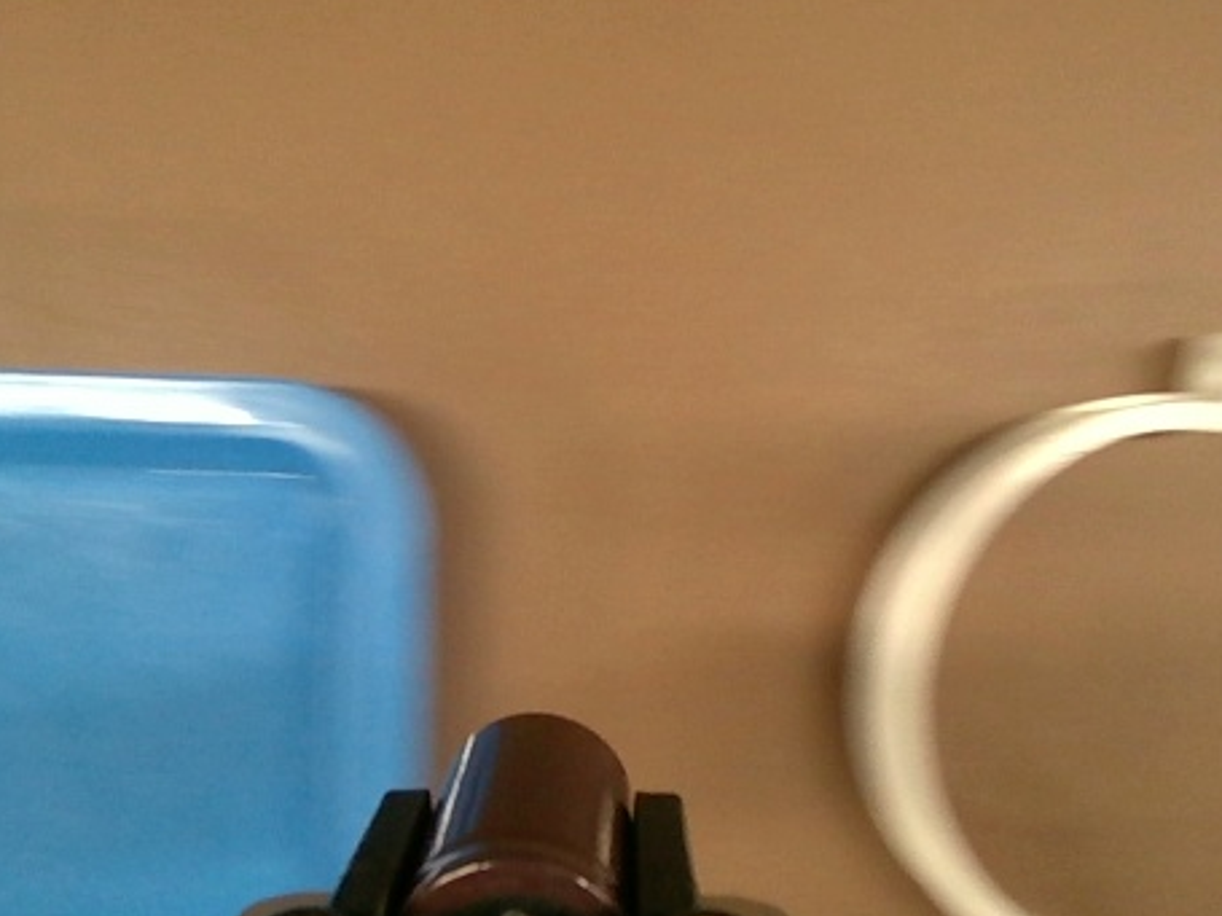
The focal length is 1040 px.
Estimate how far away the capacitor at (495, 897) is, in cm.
12.6
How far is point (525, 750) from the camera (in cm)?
14.9
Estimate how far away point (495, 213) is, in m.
0.277
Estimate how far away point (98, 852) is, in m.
0.281
